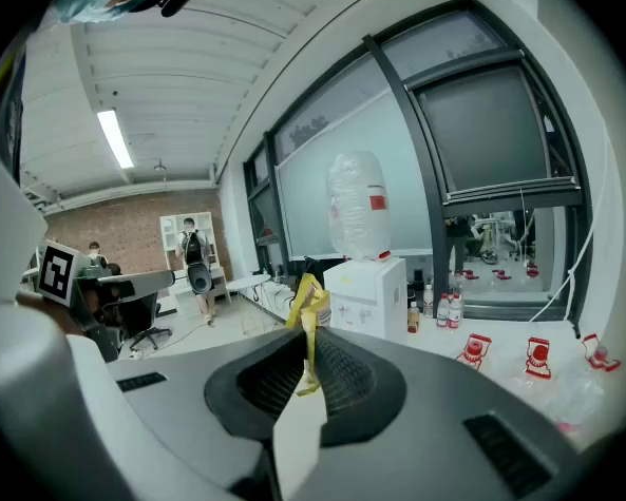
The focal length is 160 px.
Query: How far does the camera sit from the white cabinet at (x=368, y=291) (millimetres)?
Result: Depth: 612 millimetres.
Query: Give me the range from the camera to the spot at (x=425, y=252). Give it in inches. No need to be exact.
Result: I'd say 38 inches.
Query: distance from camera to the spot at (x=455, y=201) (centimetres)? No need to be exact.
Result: Somewhere near 72 centimetres.
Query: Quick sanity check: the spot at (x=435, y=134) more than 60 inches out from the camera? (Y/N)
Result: N
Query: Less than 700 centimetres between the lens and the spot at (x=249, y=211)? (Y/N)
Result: Y
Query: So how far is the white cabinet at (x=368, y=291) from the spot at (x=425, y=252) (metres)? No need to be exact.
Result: About 0.66 metres, straight-line.
